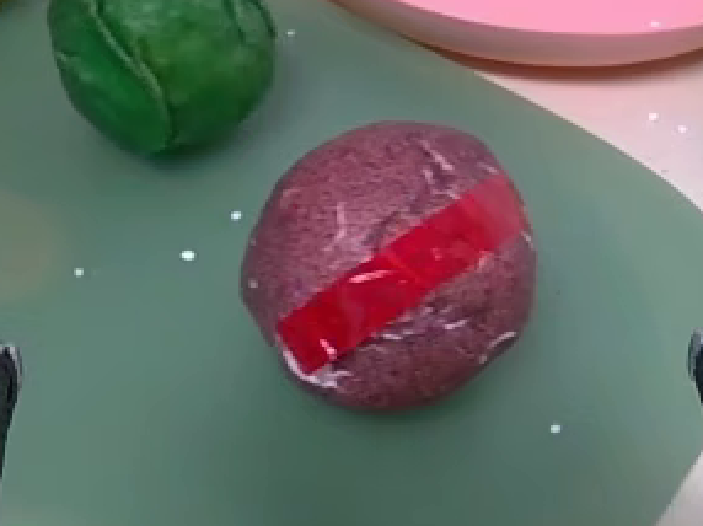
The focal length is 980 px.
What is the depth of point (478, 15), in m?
0.315
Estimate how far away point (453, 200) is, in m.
0.188
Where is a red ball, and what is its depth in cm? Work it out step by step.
Position in the image: (389, 256)
Edges: (277, 346), (509, 181)
Apparent size = √((509 − 277)² + (346 − 181)²) = 285 px
Actual size ≈ 5.8 cm
Depth = focal length × actual size ÷ apparent size = 980 × 5.8 ÷ 285 = 19.9 cm
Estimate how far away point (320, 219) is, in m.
0.185
